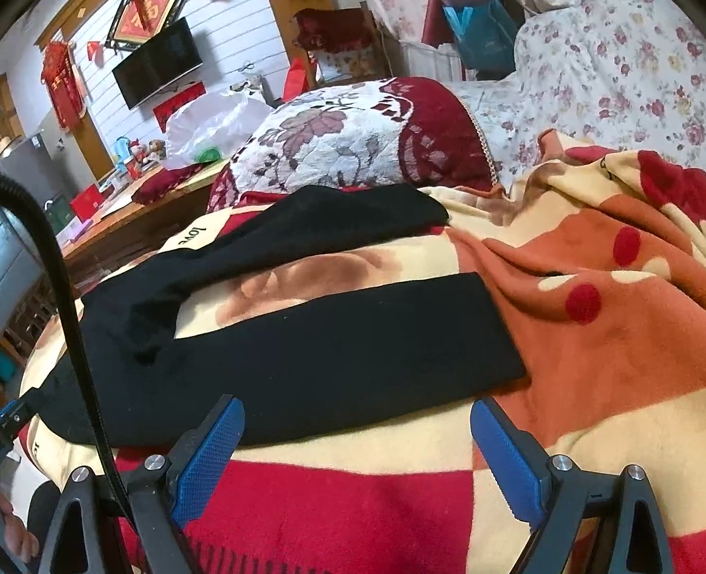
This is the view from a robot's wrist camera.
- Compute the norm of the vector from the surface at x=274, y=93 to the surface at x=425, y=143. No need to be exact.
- 1.80 m
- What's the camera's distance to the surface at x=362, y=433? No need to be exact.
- 0.18 m
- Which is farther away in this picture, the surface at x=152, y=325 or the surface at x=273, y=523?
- the surface at x=152, y=325
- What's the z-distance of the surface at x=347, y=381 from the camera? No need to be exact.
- 0.20 m
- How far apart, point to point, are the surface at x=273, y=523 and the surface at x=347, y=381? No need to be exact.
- 0.11 m
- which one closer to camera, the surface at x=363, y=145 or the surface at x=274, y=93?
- the surface at x=363, y=145
